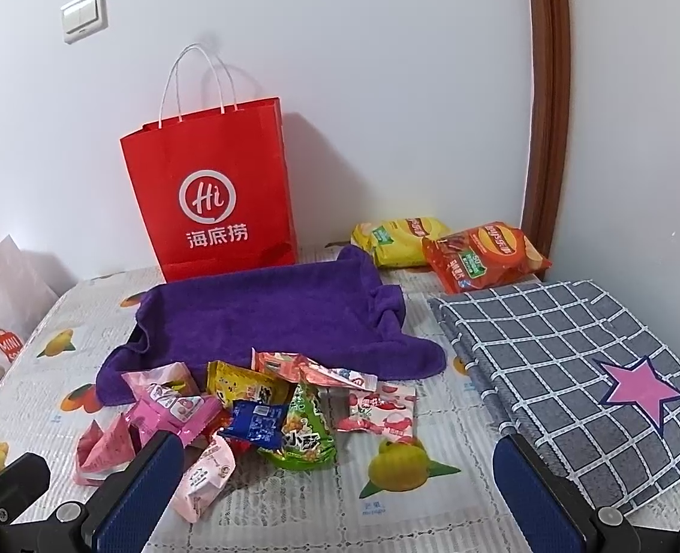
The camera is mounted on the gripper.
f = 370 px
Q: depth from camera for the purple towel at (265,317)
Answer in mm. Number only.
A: 483
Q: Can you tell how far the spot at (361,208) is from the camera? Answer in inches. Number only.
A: 26.3
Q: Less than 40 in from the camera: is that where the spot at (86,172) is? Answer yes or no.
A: yes
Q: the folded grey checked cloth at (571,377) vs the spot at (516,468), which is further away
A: folded grey checked cloth at (571,377)
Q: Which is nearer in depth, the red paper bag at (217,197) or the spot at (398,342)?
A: spot at (398,342)
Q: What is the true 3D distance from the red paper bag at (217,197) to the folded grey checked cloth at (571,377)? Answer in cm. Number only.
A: 50.0
